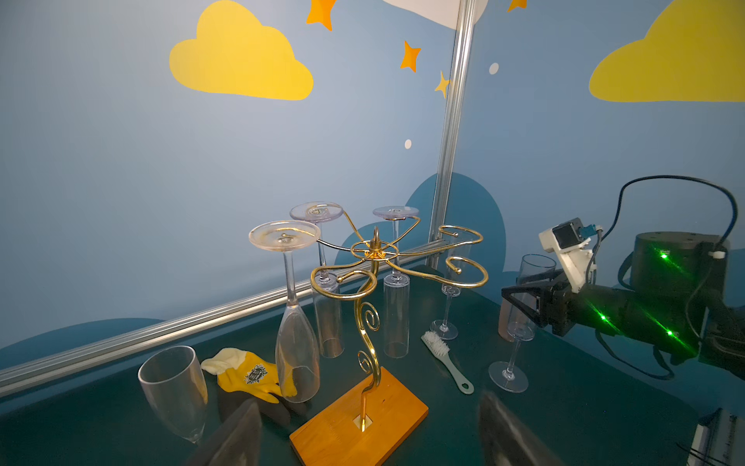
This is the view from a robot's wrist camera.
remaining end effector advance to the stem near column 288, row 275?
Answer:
Something like 186 mm.
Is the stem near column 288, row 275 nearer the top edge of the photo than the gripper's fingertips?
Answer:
Yes.
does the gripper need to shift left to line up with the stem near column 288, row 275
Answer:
yes
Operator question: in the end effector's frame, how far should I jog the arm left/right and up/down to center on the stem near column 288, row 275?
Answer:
It's 82 mm left and 54 mm down.
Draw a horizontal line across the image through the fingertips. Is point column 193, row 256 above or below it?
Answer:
In the image, point column 193, row 256 is above the fingertips.
